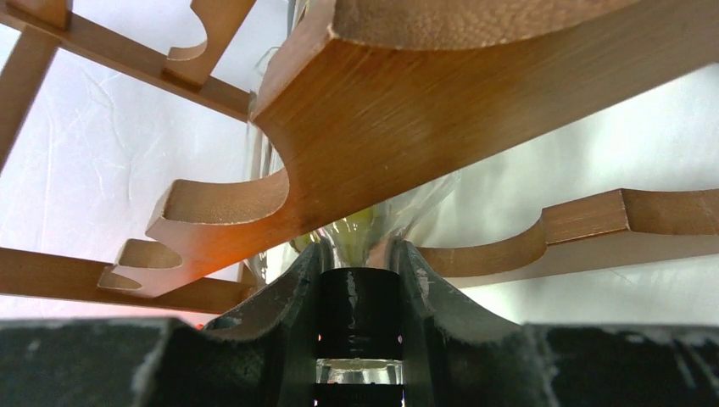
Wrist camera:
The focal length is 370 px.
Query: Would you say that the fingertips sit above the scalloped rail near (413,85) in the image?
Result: no
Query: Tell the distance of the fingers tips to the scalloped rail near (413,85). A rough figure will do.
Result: around 10 centimetres
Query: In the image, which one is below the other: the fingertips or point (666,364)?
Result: point (666,364)
